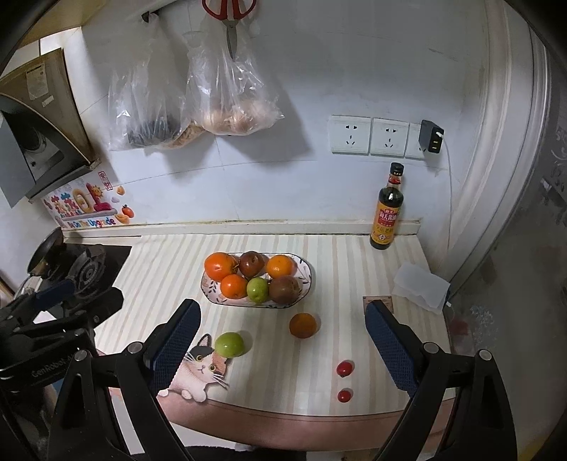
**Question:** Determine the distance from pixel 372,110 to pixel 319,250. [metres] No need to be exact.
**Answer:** approx. 0.38 metres

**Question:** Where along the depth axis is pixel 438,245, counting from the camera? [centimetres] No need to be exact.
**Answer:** approx. 49 centimetres

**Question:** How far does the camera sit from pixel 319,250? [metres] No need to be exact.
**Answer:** approx. 0.59 metres

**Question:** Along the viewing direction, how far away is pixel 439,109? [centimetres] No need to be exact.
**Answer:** approx. 32 centimetres

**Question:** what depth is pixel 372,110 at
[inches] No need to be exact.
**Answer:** approx. 14 inches

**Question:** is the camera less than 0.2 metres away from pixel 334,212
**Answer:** no

